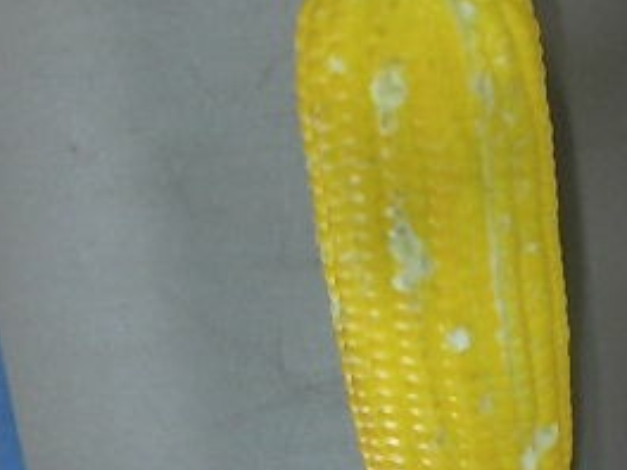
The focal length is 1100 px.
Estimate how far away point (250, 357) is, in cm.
27.0
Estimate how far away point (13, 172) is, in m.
0.26
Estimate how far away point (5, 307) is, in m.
0.27
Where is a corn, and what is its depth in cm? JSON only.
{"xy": [421, 79], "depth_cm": 20.7}
